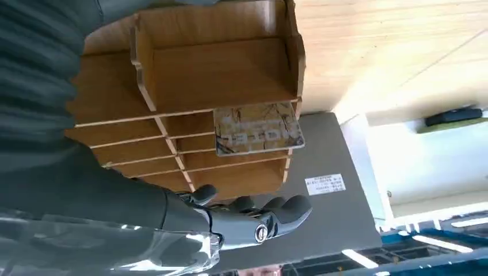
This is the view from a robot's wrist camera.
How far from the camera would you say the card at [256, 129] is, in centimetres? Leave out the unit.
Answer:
15.3
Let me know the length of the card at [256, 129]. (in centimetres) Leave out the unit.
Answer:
5.2
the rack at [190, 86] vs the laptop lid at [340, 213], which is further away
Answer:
laptop lid
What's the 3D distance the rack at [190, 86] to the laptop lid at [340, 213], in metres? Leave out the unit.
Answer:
0.330
